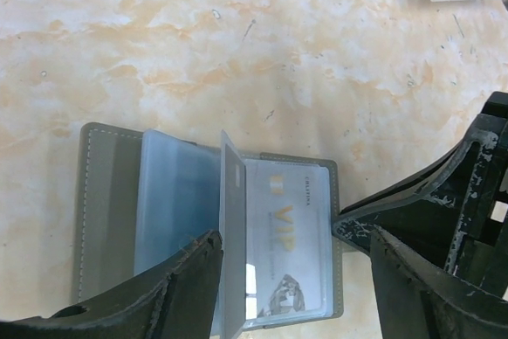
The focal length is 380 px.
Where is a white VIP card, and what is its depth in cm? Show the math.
Position in the image: (290, 241)
Opposite edges: (289, 163), (289, 321)
Size in the image = 321 − 163 = 158 px
Real size ≈ 9.1 cm
Depth = focal length × real size / size in the image = 380 × 9.1 / 158 = 21.9 cm
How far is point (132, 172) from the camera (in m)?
0.195
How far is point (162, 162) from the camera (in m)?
0.163
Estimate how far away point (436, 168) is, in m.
0.204
